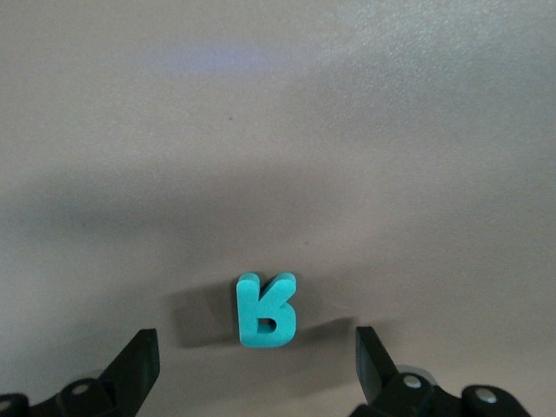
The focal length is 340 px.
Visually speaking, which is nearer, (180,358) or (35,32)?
(35,32)

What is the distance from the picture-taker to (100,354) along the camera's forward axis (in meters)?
0.164

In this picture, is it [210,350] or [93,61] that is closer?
[93,61]

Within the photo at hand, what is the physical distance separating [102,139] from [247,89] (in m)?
0.063

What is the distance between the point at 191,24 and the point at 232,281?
0.106 m

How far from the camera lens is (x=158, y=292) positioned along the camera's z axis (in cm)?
15.5

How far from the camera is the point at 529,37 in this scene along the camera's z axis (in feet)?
0.404

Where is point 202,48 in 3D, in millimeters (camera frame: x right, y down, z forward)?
(-30, -62, 128)

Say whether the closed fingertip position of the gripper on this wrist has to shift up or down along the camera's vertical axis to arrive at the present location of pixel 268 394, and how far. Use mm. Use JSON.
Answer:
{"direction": "down", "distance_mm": 33}

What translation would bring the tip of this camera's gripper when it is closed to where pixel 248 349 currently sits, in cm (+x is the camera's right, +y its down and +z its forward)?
(-0.5, 0.8, -0.3)

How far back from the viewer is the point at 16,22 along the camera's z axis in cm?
12.8

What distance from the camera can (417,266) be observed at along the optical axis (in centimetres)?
14.7

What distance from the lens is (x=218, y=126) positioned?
135 millimetres

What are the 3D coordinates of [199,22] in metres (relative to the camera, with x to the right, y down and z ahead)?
(-0.030, -0.071, 0.126)

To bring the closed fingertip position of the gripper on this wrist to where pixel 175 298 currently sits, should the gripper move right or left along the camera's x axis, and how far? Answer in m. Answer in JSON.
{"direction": "left", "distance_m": 0.037}

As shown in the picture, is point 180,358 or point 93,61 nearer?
point 93,61

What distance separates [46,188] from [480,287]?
0.196 meters

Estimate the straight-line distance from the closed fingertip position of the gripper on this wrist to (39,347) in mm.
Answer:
108

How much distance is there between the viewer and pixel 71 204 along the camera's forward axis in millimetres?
145

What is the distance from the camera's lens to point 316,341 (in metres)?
0.159

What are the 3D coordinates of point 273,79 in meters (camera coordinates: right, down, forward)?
(-0.003, -0.051, 0.130)

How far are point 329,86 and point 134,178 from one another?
0.089 meters

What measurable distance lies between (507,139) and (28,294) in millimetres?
222

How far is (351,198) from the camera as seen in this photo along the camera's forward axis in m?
0.141

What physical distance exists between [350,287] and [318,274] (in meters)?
0.016
